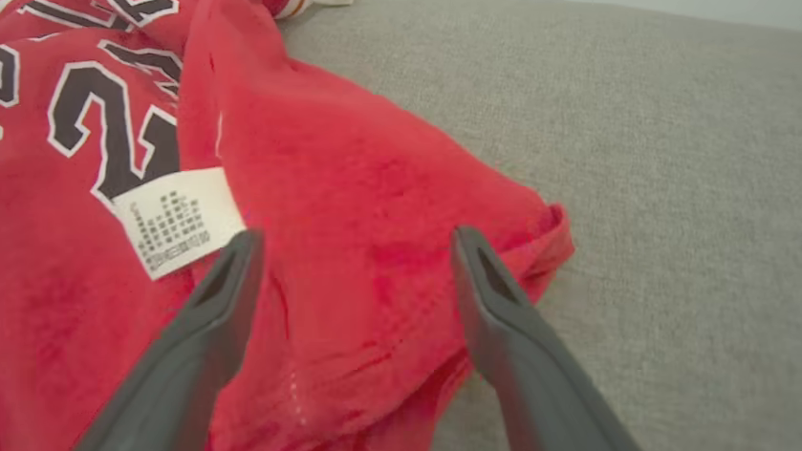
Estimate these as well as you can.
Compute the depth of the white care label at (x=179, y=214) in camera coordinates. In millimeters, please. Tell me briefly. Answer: The range from the camera to the white care label at (x=179, y=214) is 124 millimeters.
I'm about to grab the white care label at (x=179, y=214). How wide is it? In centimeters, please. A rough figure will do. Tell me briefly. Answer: The white care label at (x=179, y=214) is roughly 3 centimeters across.
